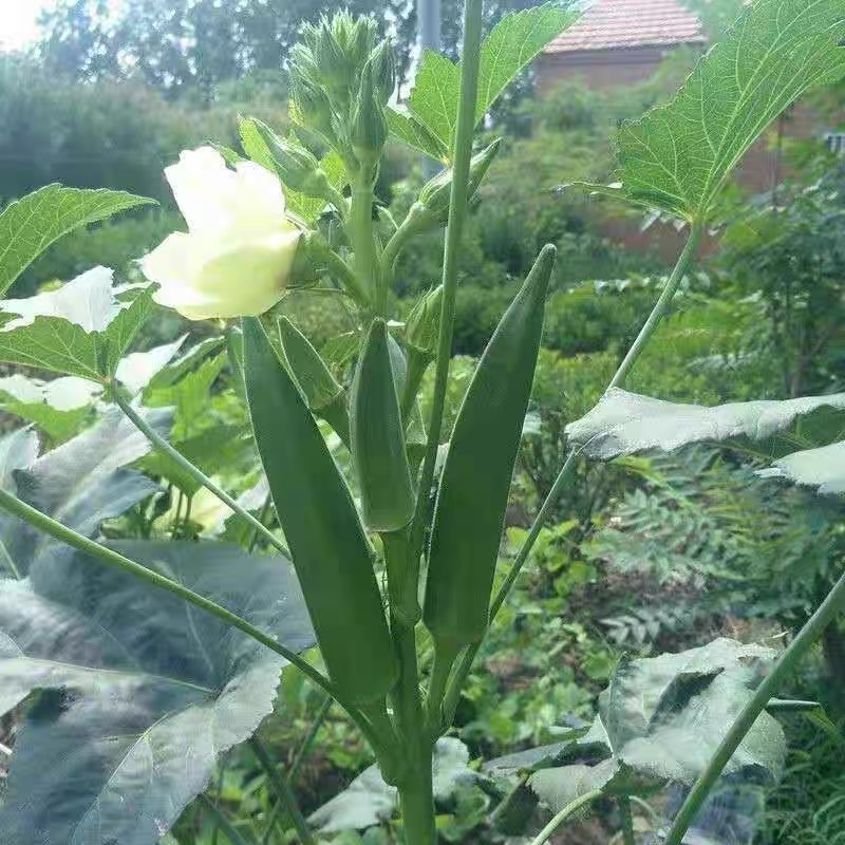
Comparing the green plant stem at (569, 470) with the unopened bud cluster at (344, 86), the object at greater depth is the green plant stem.
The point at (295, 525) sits 20 inches from the camera.
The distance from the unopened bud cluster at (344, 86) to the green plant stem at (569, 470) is 7 inches.
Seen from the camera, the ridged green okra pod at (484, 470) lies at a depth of 20 inches.
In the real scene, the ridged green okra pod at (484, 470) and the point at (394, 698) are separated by 4 inches, point to point.
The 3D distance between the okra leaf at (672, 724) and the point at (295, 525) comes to 8 inches.
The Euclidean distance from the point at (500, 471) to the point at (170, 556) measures 8 inches.
